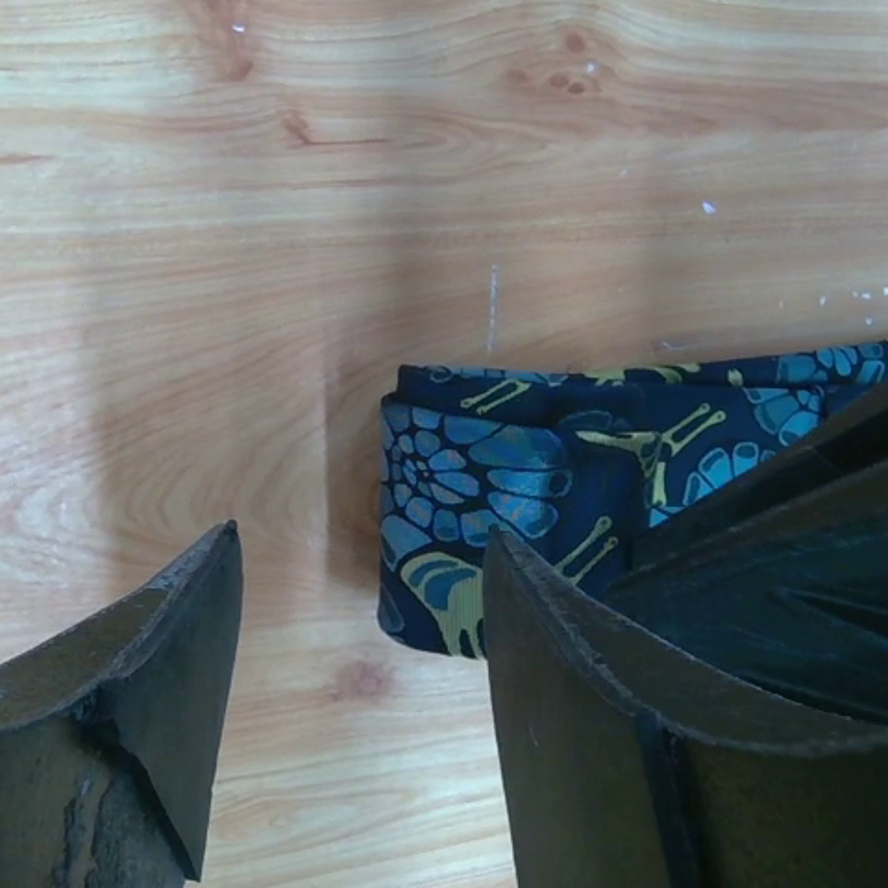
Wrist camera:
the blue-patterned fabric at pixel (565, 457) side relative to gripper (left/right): right
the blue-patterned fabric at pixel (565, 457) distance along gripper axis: 23 mm
